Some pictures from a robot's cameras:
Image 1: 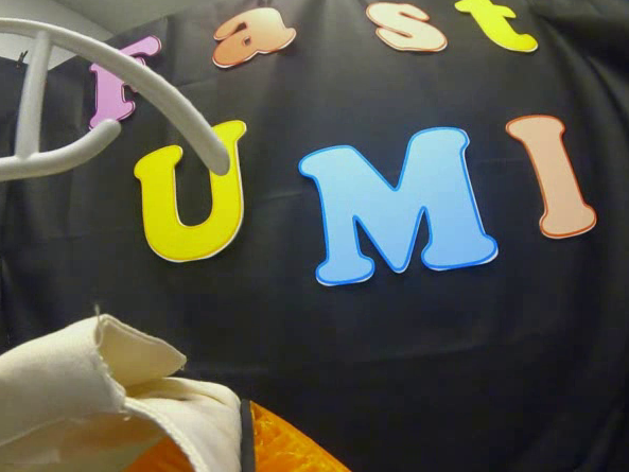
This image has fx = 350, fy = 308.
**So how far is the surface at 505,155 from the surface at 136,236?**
approximately 79.1 centimetres

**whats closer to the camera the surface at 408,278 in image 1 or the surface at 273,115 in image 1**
the surface at 408,278 in image 1

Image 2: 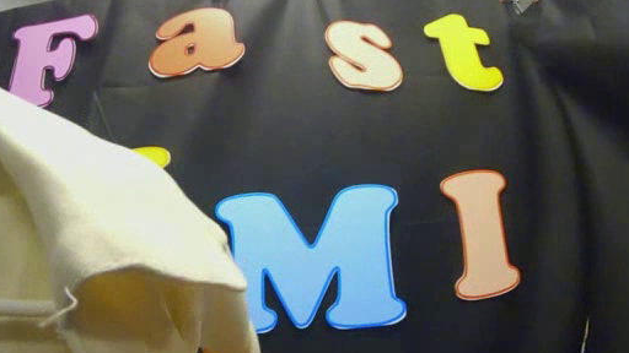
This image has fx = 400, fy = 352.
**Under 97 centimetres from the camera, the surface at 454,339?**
yes

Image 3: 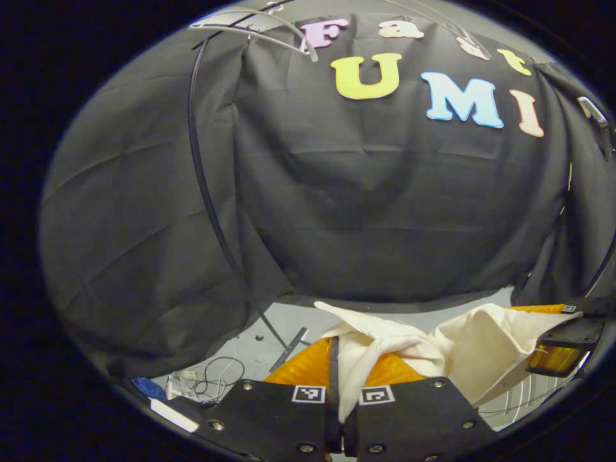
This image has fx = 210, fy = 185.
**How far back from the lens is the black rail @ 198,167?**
approximately 38.9 centimetres

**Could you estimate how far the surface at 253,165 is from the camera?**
approximately 84.4 centimetres

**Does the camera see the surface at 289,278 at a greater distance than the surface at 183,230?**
yes

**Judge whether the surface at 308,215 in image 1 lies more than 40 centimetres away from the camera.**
yes

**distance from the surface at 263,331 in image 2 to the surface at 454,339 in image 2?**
approximately 35.5 centimetres

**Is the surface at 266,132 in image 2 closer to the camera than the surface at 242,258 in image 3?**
yes

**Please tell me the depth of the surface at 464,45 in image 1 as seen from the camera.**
approximately 64.1 centimetres

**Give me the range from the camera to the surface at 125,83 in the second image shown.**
approximately 79.1 centimetres

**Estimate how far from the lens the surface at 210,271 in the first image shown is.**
approximately 61.7 centimetres

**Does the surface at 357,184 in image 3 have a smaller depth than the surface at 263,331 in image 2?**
no

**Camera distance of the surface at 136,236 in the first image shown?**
approximately 65.5 centimetres

